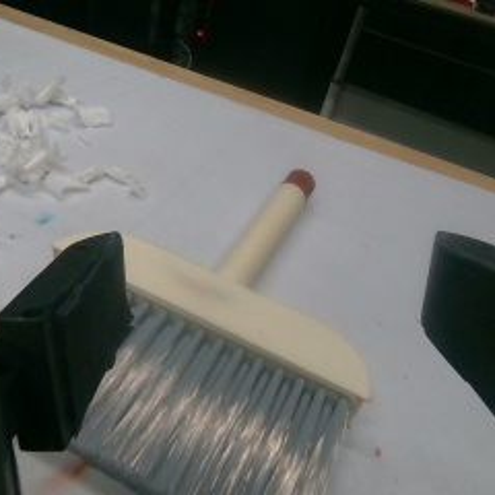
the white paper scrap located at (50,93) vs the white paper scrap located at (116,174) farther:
the white paper scrap located at (50,93)
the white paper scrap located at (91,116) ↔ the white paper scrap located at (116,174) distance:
8.6 centimetres
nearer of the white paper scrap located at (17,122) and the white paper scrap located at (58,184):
the white paper scrap located at (58,184)
